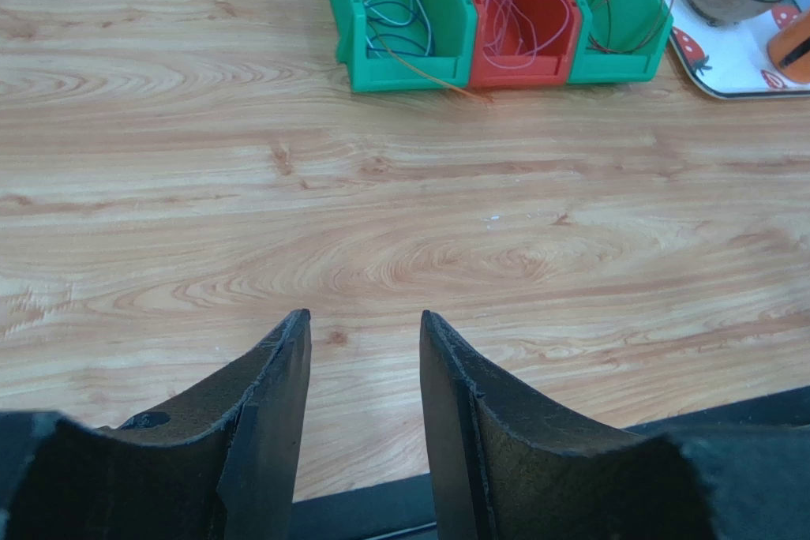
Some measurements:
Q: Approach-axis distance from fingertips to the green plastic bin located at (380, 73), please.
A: 364 mm
